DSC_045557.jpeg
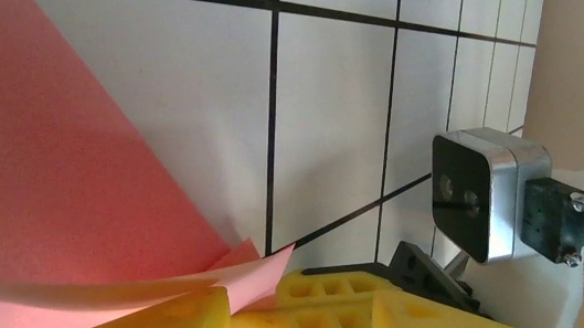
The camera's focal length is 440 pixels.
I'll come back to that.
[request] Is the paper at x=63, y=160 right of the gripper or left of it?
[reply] left
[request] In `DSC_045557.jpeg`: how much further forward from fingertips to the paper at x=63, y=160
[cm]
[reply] 2.7 centimeters
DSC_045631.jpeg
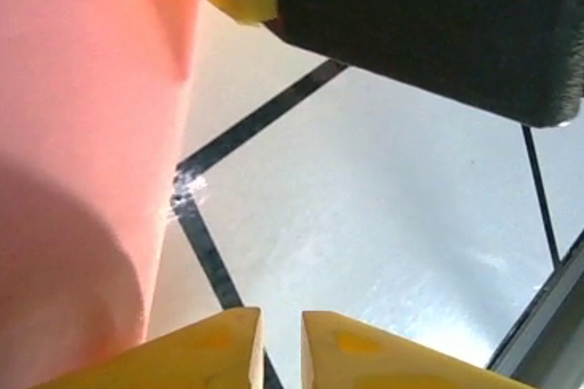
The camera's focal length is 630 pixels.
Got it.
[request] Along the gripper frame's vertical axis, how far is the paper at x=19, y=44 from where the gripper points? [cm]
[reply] up 4.2 centimeters
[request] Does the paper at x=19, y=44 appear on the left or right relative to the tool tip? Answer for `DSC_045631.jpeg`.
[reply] left
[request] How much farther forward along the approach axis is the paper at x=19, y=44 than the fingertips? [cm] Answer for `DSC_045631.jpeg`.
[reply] 1.2 centimeters
